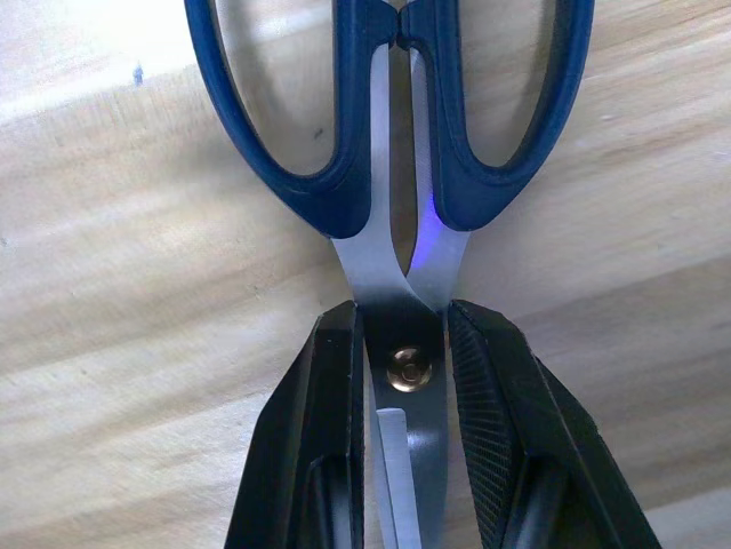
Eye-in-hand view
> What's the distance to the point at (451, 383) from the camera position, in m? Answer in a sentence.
In this image, the depth of the point at (451, 383) is roughly 0.110 metres.
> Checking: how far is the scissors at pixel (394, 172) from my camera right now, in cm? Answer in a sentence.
Along the camera's viewing axis, the scissors at pixel (394, 172) is 8.8 centimetres out.
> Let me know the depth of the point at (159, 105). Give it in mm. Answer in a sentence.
Along the camera's viewing axis, the point at (159, 105) is 100 millimetres out.
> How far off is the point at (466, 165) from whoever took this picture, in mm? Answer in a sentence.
From where the picture was taken, the point at (466, 165) is about 81 millimetres away.
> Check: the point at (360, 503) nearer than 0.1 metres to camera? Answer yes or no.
Yes.
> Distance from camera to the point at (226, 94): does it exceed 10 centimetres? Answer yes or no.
No.
